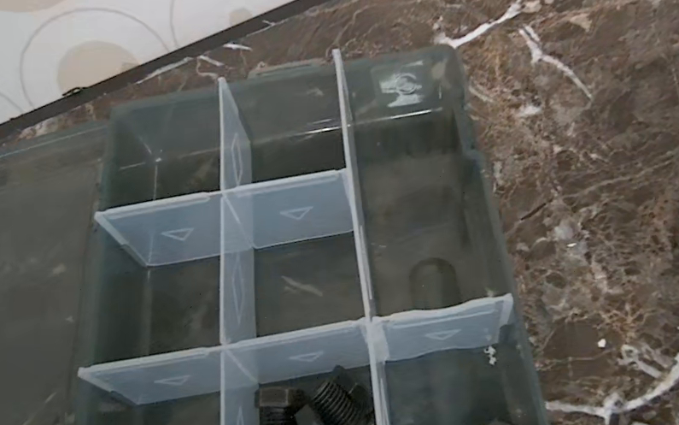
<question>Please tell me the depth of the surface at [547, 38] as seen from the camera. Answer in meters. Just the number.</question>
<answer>0.373</answer>
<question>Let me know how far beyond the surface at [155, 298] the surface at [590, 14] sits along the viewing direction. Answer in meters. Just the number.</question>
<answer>0.053</answer>
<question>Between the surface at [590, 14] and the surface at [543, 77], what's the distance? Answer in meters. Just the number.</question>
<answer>0.063</answer>
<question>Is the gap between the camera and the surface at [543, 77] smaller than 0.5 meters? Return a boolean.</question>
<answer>true</answer>
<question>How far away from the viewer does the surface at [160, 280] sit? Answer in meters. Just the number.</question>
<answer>0.329</answer>
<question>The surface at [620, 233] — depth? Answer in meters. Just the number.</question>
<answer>0.300</answer>
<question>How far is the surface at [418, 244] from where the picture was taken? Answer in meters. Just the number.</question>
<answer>0.316</answer>
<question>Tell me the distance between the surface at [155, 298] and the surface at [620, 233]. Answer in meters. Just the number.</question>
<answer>0.256</answer>
